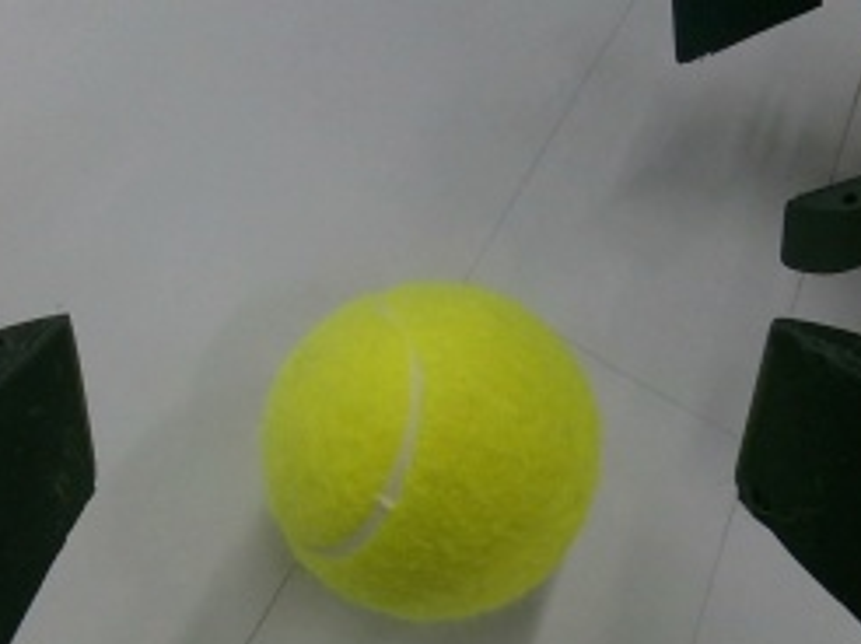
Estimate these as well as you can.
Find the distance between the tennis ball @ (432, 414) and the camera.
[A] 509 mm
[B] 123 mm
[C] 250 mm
B
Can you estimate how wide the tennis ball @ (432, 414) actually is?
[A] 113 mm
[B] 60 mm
B
